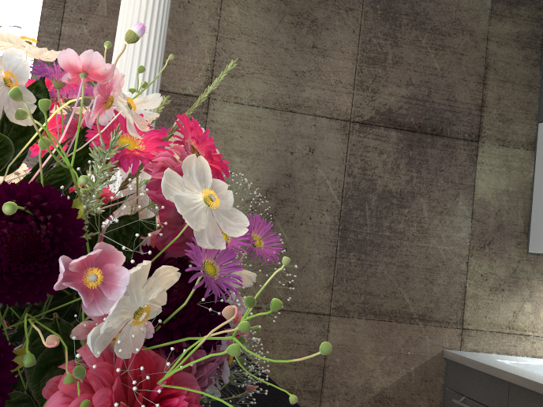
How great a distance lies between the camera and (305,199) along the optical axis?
3586 millimetres

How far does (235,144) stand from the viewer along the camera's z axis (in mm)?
3522

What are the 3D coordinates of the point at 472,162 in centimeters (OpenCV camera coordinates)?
(109, -23, 379)

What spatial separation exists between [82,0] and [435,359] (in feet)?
8.39

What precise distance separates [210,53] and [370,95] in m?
0.87

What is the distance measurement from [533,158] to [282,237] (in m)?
1.49

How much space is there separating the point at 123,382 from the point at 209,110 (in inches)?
122

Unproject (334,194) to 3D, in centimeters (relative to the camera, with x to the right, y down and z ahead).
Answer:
(32, -5, 362)

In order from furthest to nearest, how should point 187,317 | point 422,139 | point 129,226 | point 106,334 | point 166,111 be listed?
point 422,139 > point 166,111 > point 129,226 > point 187,317 > point 106,334

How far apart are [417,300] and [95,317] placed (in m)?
3.36

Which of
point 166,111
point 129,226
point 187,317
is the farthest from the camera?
point 166,111

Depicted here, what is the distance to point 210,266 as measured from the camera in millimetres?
475

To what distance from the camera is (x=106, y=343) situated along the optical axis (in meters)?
0.43

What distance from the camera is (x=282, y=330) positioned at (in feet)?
11.6

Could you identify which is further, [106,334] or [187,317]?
[187,317]

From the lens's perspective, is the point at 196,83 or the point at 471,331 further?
the point at 471,331

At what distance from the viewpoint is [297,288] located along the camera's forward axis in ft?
11.7

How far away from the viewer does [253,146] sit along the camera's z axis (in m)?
3.54

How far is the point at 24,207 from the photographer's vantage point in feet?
1.31

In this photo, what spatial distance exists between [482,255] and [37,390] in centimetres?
356

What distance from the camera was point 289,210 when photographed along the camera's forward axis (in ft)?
11.7

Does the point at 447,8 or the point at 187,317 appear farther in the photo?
the point at 447,8

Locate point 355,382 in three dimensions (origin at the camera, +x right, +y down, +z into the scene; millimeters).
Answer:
(428, 908, 3597)
